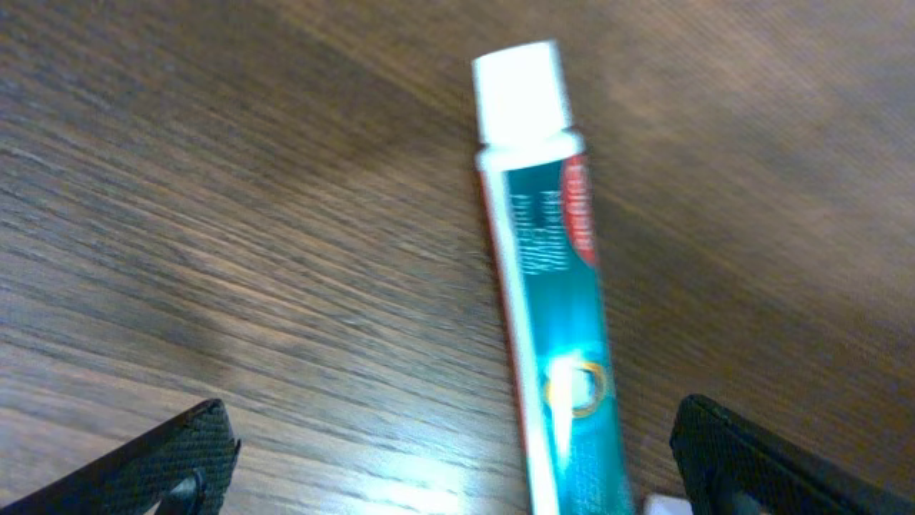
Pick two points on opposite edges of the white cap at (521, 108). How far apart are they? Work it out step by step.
Actual size ≈ 2.0 cm
Edges: (510, 48), (528, 141)
Apparent size = √((528 − 510)² + (141 − 48)²) = 95 px
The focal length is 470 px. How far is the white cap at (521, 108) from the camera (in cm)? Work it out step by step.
Depth = focal length × actual size / apparent size = 470 × 2.0 / 95 = 9.9 cm
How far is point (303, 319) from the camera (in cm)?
11.0
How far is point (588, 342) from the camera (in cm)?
10.8
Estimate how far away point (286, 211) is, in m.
0.105
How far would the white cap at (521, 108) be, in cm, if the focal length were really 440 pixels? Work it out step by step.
Depth = focal length × actual size / apparent size = 440 × 2.0 / 95 = 9.3 cm
